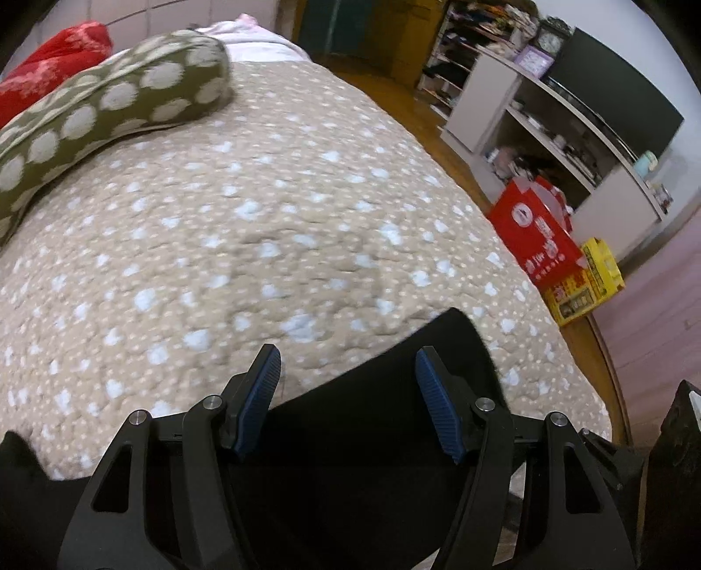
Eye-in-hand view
Depth to point (281, 314), please. Tell me briefly.
The camera's distance to point (281, 314) comes out to 14.8 centimetres.
Say how much deeper point (477, 241) sits than point (394, 395). Answer in a sentence.
From the camera, point (477, 241) is more distant than point (394, 395) by 9.3 centimetres.
Say which is nearer to the lens: point (332, 112) or point (355, 62). Answer in a sentence.
Out of point (332, 112) and point (355, 62), closest to the camera is point (332, 112).
What's the depth to point (359, 445)? Tell me briefly.
The photo places point (359, 445) at a depth of 10.8 centimetres.
What's the distance to point (376, 430) from the camera position? Tell me briefly.
The camera is separated from point (376, 430) by 11.2 centimetres.
Roughly how far is point (376, 430) from point (281, 314) in the actual scene? Answer in a sentence.
A straight line from point (376, 430) to point (281, 314) would be 8.0 centimetres long.
how far between point (477, 241) and point (359, 445)
Answer in a sentence.
The segment joining point (477, 241) and point (359, 445) has a length of 18.7 centimetres.
